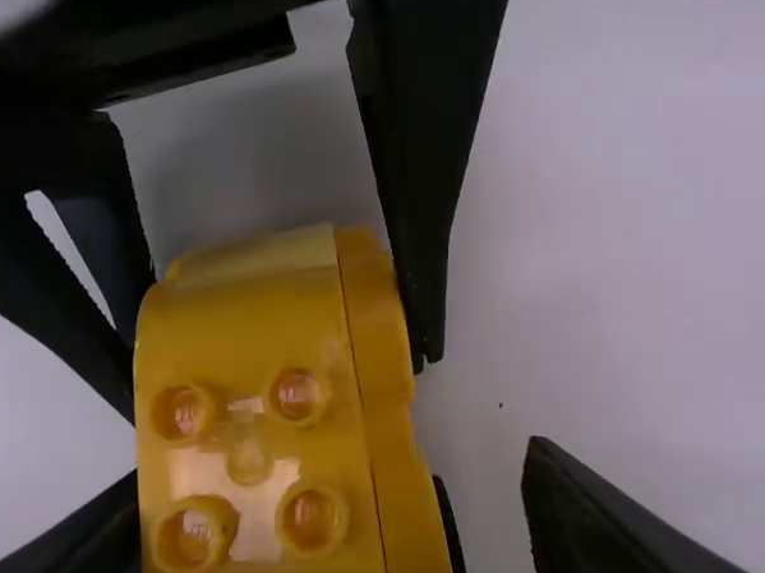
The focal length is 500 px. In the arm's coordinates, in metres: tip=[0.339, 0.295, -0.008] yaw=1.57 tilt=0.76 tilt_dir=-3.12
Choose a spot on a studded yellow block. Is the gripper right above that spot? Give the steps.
Studded yellow block: at (284, 476)
Where the gripper would land: (361, 468)
Offset right in the image ≈ -0.010 m
Offset up in the image ≈ 0.000 m
Image right, in the arm's axes = (cos(yaw), sin(yaw)) = (cos(1.57), sin(1.57)) = (0.001, 1.000)
Image up, in the arm's axes = (-sin(yaw), cos(yaw)) = (-1.000, 0.001)
Move = offset right × image right + offset up × image up = -0.010 × (0.001, 1.000) + 0.000 × (-1.000, 0.001) = (0.000, -0.010) m
Goal = tip + move = (0.339, 0.295) + (0.000, -0.010) = (0.339, 0.285) m
Distance to move = √(0.000² + (-0.010)²) = 0.010 m
Lined up (within 0.02 m)? 0.010 < 0.02, so yes
